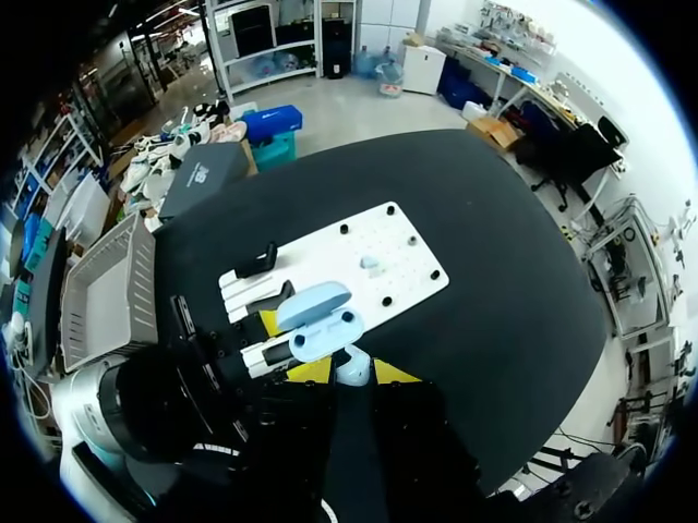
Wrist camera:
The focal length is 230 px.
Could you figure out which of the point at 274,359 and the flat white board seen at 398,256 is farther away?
The flat white board seen at 398,256, it's more distant.
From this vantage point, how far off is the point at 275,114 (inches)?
Roughly 40.2 inches.
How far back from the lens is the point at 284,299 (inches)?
It's about 10.4 inches away.
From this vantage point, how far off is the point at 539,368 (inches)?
About 10.5 inches.
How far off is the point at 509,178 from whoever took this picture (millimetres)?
Approximately 423 millimetres.
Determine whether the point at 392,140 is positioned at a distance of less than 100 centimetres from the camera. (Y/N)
Y
